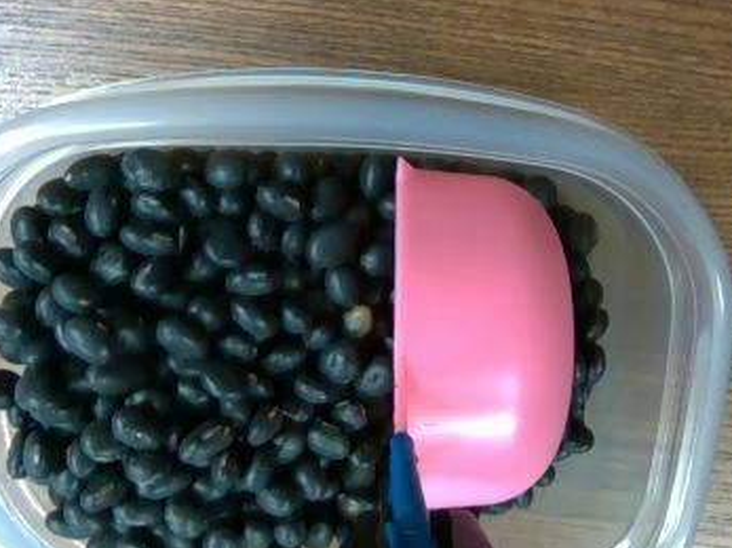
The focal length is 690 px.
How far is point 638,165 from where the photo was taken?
0.12 meters

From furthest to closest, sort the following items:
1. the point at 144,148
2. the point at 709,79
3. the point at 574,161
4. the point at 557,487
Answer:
the point at 557,487, the point at 709,79, the point at 144,148, the point at 574,161

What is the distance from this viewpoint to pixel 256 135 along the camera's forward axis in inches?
5.03

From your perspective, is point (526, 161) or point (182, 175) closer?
point (526, 161)

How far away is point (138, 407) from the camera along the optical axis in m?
0.14

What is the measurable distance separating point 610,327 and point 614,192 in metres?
0.09

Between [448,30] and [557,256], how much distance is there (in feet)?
0.28

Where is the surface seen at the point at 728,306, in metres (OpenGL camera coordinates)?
(0.069, -0.006, -0.125)

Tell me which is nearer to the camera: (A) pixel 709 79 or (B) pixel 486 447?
(B) pixel 486 447

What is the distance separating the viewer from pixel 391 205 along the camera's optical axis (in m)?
0.15

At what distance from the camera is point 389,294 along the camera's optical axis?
147mm

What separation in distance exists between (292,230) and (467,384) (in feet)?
0.18

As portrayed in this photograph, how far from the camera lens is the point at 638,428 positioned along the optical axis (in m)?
0.21

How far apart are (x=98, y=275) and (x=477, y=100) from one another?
0.273 ft

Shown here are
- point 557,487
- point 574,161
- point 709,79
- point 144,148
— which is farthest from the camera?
point 557,487

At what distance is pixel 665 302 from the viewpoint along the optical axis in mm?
195

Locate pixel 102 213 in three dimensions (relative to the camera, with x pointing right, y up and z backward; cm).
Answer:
(-5.2, 1.2, -14.2)

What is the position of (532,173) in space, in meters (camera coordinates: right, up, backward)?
(0.036, 0.022, -0.146)

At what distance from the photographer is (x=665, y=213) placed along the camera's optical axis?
0.398ft

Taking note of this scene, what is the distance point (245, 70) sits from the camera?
0.641ft

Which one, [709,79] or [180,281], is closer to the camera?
[180,281]
